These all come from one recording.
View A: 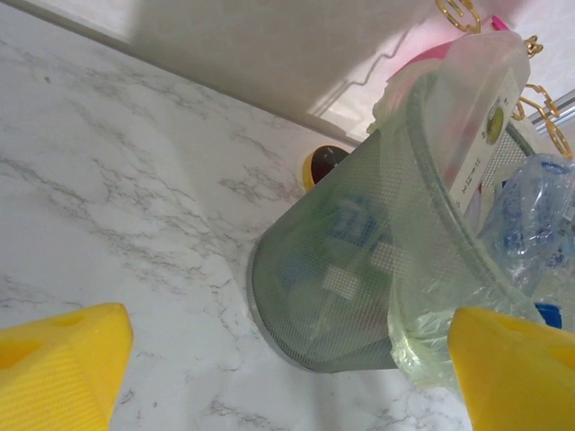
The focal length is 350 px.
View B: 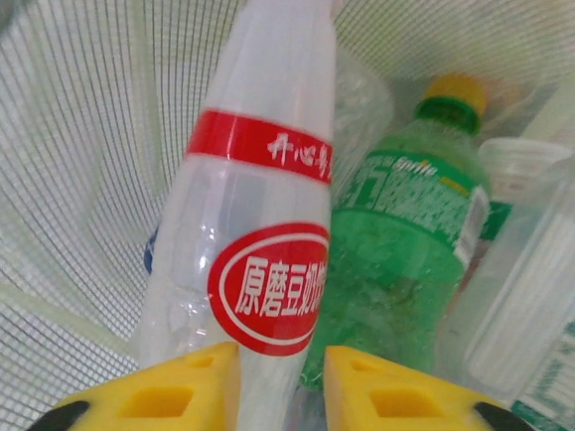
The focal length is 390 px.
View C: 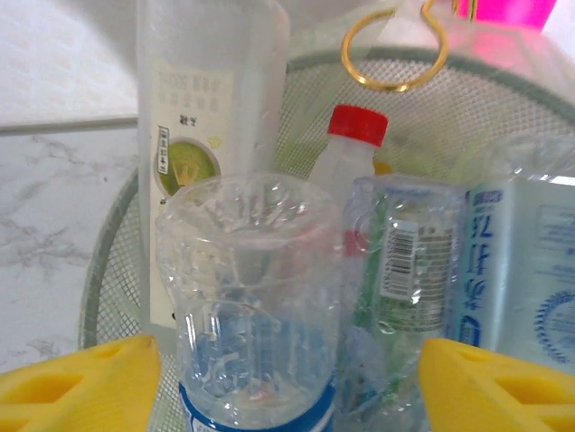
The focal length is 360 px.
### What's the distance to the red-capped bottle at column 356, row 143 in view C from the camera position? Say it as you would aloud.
Eighteen centimetres.

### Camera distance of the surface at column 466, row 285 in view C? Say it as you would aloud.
Fifteen centimetres.

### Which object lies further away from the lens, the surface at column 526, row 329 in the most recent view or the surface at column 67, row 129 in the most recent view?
The surface at column 67, row 129 in the most recent view.

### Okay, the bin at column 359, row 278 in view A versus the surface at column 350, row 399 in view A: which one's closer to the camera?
The bin at column 359, row 278 in view A.

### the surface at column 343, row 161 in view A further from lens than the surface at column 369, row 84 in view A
No.

